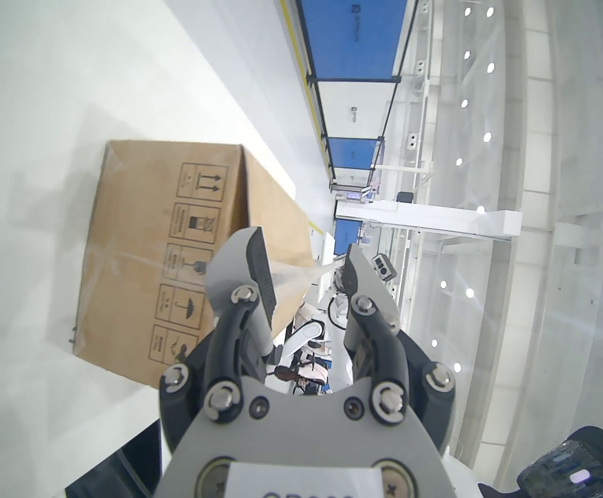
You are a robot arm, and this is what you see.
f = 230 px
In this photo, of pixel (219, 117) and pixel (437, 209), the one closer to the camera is pixel (219, 117).
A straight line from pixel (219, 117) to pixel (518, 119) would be 760cm long.
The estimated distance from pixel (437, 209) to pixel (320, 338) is 533cm.
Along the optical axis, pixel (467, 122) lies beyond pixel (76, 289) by 544cm.
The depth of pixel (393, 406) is 6cm.
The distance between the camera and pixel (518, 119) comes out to 501cm.
